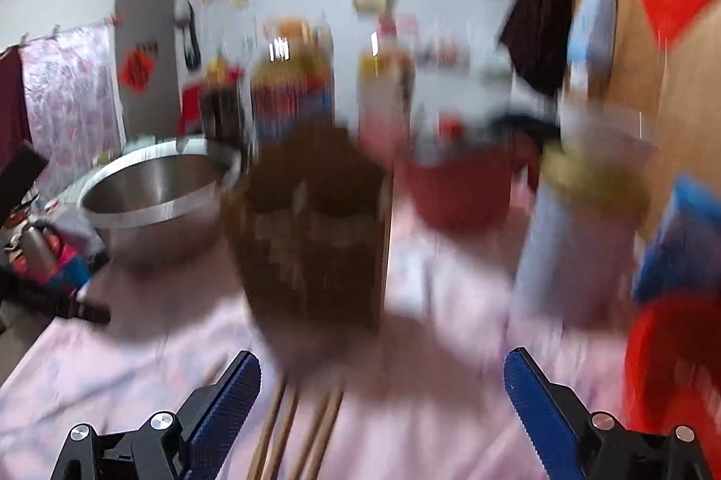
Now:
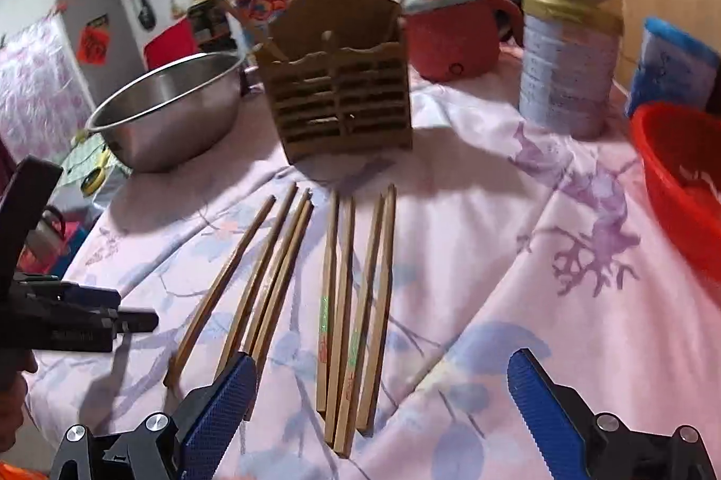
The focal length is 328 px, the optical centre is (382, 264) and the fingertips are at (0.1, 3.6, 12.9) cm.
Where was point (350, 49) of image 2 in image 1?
[322, 215]
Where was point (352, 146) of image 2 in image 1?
[315, 316]
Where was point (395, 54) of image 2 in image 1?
[365, 239]
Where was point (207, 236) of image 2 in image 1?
[158, 378]
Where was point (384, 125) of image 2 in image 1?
[349, 306]
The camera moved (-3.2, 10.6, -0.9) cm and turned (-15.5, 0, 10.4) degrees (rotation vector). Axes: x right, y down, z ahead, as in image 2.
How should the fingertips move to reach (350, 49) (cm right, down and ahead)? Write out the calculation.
Match in image 1: (322, 215)
Lens distortion: too large to triangulate
Depth by eye ≈ 25.1 cm
Right of the camera ≈ -2.9 cm
Down from the camera ≈ -19.6 cm
Offset = (right, down, depth) − fingertips = (-2.9, -19.6, 25.1) − (0.1, 3.6, 12.9) = (-3.0, -23.2, 12.2) cm
Between the fingers? no
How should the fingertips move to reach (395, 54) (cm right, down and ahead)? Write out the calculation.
Match in image 1: (365, 239)
Lens distortion: too large to triangulate
Depth by eye ≈ 25.4 cm
Right of the camera ≈ 1.2 cm
Down from the camera ≈ -19.1 cm
Offset = (right, down, depth) − fingertips = (1.2, -19.1, 25.4) − (0.1, 3.6, 12.9) = (1.1, -22.7, 12.5) cm
Between the fingers? no
